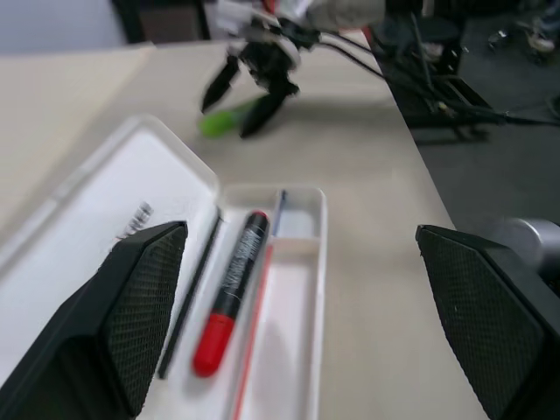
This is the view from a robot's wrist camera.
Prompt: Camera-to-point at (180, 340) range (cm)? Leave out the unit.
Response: 20.3

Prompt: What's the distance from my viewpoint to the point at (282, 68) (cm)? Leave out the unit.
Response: 37.3

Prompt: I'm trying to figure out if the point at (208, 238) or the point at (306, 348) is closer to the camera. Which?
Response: point at (306, 348)

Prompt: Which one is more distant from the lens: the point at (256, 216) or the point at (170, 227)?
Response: point at (256, 216)

